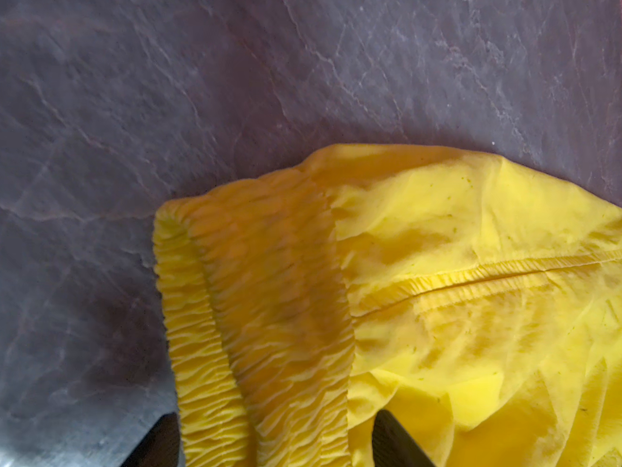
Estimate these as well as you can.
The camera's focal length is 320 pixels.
Work out how far the point at [25, 126] is from the camera's viewpoint. Answer: It's 3.0 in away.
In three-dimensional space, how far apart are the point at [71, 352] and the point at [48, 390]? Answer: That's roughly 0.5 in.
I want the one farther from the camera, the point at [520, 459] or the point at [71, 352]. Answer: Probably the point at [520, 459].
Say how far the point at [25, 126] is from the point at [546, 194]. Answer: Around 11.2 in, point to point.
Compare the depth of the point at [590, 129] and the point at [546, 194]. Which is farther? Answer: the point at [590, 129]
Estimate how far from the lens the point at [48, 390] is. Answer: The camera is 3.3 in from the point at [48, 390].
In this picture, how far from the camera is the point at [155, 219]? Answer: It's roughly 3.7 in from the lens.
